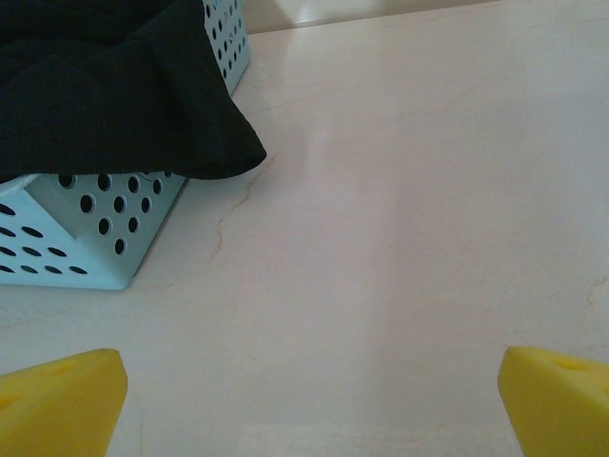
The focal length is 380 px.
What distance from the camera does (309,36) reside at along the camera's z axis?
377 millimetres

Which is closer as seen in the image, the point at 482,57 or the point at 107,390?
the point at 107,390

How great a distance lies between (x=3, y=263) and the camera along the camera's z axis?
7.32 inches

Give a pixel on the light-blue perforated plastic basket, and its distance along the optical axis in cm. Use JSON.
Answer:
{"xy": [106, 238], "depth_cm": 17.8}

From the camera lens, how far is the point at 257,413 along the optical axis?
149 millimetres

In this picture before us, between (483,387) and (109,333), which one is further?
(109,333)

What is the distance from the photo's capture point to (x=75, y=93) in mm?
152

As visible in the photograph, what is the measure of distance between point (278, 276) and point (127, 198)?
0.086 meters

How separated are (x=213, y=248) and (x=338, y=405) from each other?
0.351 ft

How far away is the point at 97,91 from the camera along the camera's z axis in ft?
0.519

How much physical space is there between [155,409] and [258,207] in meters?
0.119

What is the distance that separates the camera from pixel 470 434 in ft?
0.435

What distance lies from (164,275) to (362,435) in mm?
128

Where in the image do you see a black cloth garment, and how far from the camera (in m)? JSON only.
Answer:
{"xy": [106, 87], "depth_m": 0.163}

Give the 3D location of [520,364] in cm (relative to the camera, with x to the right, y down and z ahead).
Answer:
(5.0, 3.1, 8.5)

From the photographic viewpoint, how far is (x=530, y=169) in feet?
0.697

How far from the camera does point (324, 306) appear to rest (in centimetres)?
17.6

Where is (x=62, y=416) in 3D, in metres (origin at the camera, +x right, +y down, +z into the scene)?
(-0.048, 0.037, 0.073)

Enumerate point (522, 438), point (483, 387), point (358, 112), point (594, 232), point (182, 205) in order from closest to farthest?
point (522, 438)
point (483, 387)
point (594, 232)
point (182, 205)
point (358, 112)
